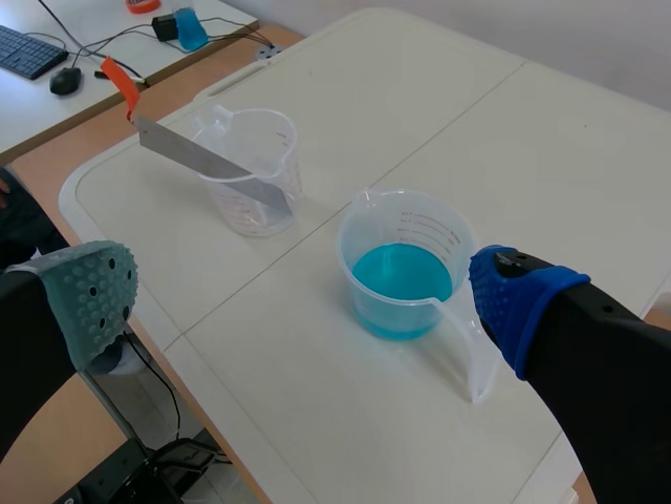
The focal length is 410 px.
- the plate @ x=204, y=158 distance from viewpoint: 33.4 cm.
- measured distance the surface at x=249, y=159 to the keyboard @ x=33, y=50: 102.6 cm.
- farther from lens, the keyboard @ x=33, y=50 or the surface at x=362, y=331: The keyboard @ x=33, y=50.
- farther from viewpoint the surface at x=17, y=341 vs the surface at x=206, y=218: The surface at x=206, y=218.
